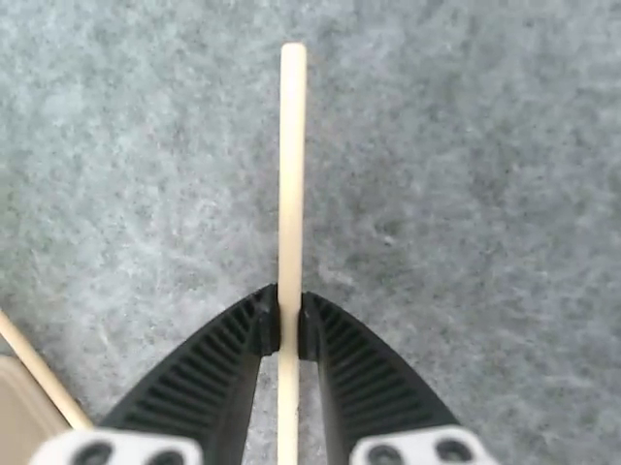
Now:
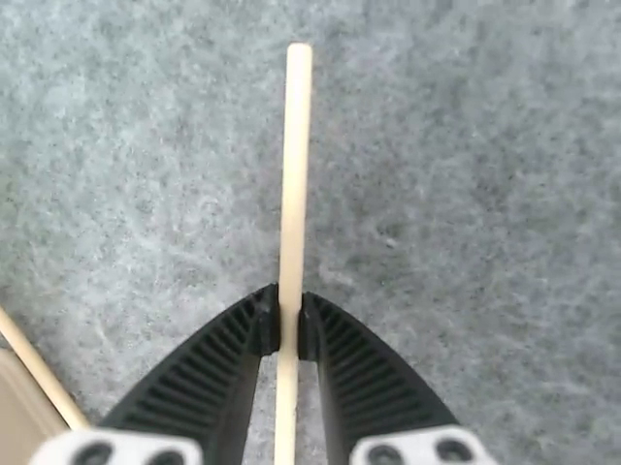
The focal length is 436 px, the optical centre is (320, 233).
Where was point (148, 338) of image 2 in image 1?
[152, 342]
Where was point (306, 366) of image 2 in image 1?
[307, 366]
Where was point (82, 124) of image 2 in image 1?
[81, 131]
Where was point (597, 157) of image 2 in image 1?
[593, 148]
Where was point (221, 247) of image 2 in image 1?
[221, 249]
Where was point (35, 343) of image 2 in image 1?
[40, 350]
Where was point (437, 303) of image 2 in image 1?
[436, 300]
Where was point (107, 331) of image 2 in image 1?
[111, 337]
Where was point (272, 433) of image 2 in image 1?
[275, 434]
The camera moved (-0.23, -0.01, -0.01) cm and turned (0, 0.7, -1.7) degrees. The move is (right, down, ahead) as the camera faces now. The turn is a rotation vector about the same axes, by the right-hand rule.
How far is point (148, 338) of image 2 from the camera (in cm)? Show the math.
Match in image 1: (152, 342)
Lens distortion: small
Without the rotation = (152, 342) rotated by (0, -0.7, 1.7) degrees = (143, 337)
Shift in x = 143 - 148 = -5 px, too small to triangulate
Depth: about 15.5 cm
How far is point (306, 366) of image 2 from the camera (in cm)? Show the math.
Match in image 1: (307, 366)
Lens distortion: small
Without the rotation = (307, 366) rotated by (0, -0.7, 1.7) degrees = (298, 366)
Shift in x = 298 - 306 = -8 px, too small to triangulate
Depth: about 13.4 cm
